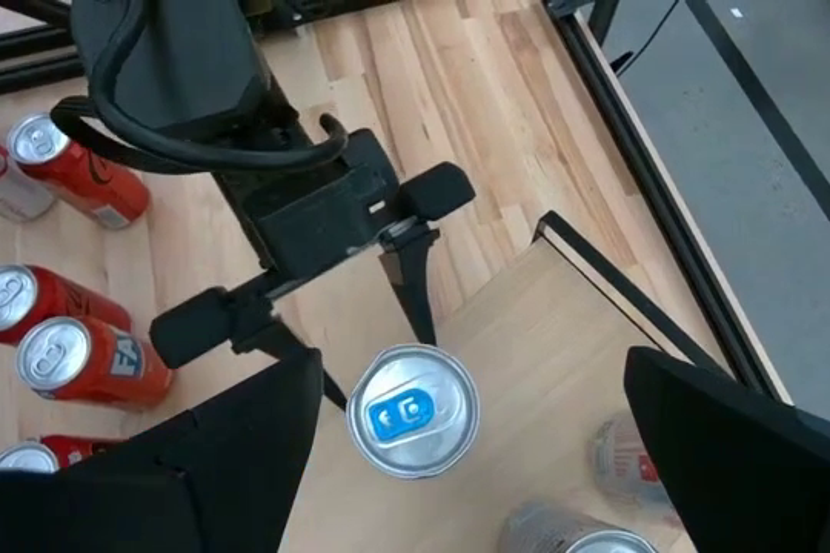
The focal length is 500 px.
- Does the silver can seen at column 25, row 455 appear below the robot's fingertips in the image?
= yes
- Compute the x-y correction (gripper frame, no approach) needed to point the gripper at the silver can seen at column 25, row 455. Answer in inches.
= left by 11.4, down by 6.9
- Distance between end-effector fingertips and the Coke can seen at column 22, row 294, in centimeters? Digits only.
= 42.3
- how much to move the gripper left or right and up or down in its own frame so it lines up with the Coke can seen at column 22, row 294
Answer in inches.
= left by 12.9, down by 3.4
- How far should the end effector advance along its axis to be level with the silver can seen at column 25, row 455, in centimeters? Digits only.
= 17.7
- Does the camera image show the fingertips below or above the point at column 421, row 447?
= above
